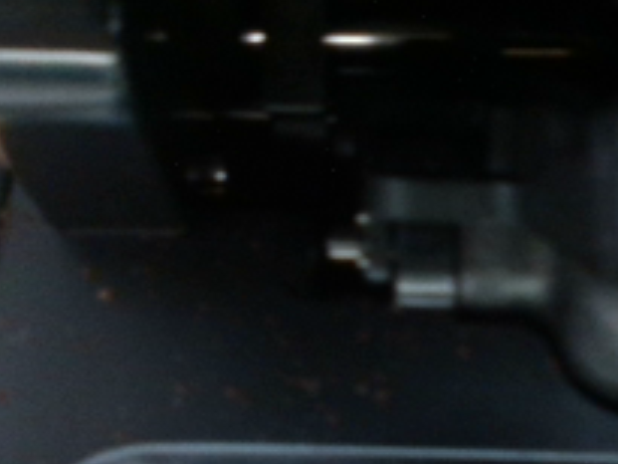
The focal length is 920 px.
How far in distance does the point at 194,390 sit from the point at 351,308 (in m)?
0.014

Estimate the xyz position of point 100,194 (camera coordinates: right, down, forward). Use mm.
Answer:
(-16, -3, 72)

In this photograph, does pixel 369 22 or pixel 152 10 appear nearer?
pixel 152 10

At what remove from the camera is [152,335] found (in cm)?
7.4

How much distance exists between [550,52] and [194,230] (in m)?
0.036

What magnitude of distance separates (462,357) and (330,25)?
33 millimetres

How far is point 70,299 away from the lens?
0.248ft

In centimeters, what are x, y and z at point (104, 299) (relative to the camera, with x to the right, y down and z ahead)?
(-1.6, 0.5, 7.5)

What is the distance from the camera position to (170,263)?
0.251 ft

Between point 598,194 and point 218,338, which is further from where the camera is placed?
point 218,338

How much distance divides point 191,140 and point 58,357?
20 millimetres

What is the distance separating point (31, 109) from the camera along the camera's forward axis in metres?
0.063

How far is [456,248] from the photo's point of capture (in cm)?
7.3

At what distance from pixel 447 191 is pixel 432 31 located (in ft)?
0.082

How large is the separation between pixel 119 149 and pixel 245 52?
2.0 cm

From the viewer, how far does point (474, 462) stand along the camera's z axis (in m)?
0.070

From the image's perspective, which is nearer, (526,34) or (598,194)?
(598,194)

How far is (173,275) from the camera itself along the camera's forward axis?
0.249ft

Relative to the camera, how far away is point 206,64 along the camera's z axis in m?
0.079

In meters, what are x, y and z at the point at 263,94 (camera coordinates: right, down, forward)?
(-0.004, -0.012, 0.082)

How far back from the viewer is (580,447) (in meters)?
0.068
